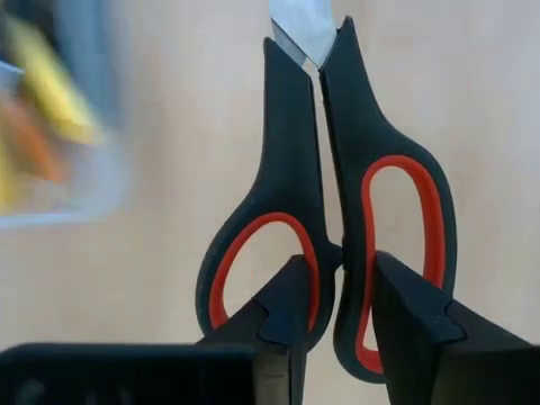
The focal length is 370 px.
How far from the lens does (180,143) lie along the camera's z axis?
175mm

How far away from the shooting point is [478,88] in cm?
15.7

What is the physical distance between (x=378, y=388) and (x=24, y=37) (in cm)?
23.0

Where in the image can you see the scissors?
[320, 192]

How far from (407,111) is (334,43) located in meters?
0.086

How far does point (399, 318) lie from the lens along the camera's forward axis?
2.65 inches

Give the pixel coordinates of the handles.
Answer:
(342, 243)

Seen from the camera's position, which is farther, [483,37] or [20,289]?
[20,289]

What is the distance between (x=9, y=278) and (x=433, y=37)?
236 millimetres

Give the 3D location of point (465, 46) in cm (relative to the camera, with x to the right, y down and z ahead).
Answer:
(8.7, -7.0, 15.8)

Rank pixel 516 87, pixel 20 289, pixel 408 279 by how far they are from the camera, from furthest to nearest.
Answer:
pixel 20 289, pixel 516 87, pixel 408 279

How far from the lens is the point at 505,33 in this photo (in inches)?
6.13

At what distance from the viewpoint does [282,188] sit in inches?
3.52

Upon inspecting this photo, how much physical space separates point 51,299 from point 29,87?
0.104 m

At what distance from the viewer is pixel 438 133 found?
16.0 centimetres

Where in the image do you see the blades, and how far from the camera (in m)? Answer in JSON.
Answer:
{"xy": [304, 27], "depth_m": 0.087}

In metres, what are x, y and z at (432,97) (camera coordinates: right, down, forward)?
(0.073, -0.047, 0.160)

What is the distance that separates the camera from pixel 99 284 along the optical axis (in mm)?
185

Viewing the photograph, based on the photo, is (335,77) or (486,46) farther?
(486,46)

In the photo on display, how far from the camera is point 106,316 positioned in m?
0.186
